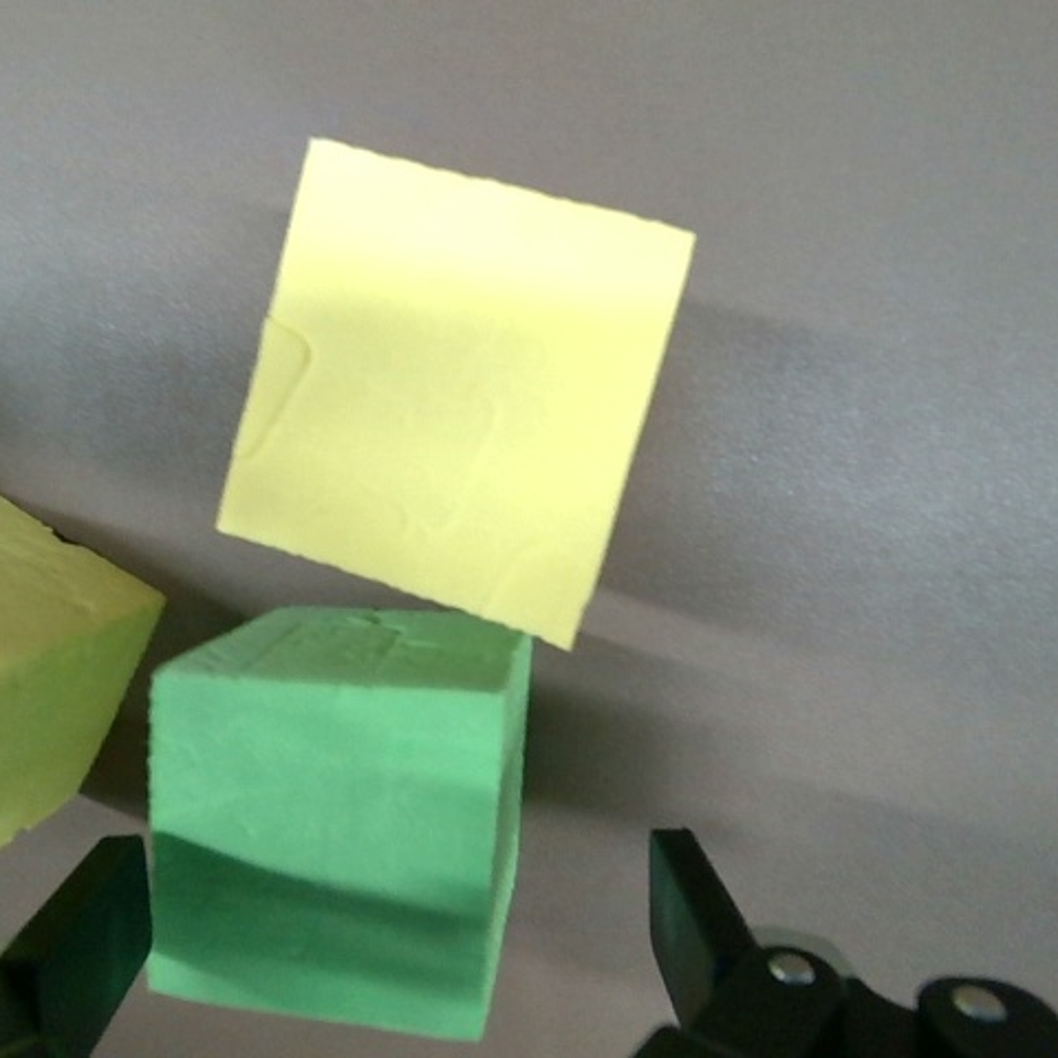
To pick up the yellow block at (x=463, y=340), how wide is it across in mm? 59 mm
